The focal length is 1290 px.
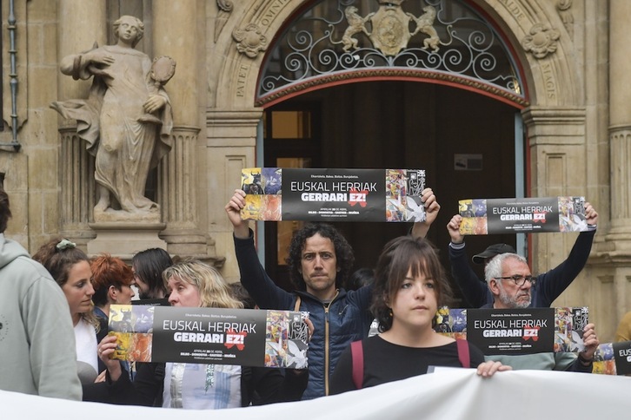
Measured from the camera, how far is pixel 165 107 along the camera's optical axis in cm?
1136

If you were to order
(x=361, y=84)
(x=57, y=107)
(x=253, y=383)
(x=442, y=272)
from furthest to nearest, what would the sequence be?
(x=361, y=84) → (x=57, y=107) → (x=253, y=383) → (x=442, y=272)

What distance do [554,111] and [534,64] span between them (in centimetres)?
51

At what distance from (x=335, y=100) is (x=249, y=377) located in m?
14.5

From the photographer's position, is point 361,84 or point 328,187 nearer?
point 328,187

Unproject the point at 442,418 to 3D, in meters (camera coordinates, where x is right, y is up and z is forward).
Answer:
(0.48, -0.79, 4.87)

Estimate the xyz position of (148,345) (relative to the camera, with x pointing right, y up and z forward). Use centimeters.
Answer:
(-77, -62, 594)

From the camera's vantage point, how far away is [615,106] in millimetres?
12531

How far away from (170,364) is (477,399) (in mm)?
1777

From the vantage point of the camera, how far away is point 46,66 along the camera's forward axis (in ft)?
40.8

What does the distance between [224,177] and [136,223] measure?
1288 mm

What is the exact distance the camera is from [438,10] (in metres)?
13.0

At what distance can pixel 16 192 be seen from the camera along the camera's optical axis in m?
12.3

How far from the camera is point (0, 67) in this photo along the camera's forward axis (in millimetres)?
12406

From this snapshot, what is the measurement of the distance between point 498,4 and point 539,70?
2.53 feet

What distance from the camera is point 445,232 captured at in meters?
20.7

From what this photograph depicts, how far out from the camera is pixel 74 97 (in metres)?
11.7

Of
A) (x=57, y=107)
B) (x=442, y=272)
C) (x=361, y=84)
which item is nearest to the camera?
(x=442, y=272)

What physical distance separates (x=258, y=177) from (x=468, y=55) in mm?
8062

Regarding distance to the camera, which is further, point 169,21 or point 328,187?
point 169,21

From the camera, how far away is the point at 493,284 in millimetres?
7121

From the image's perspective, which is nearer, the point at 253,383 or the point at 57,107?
the point at 253,383

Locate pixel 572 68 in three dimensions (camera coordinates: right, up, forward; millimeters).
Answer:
(2554, 1413, 12867)
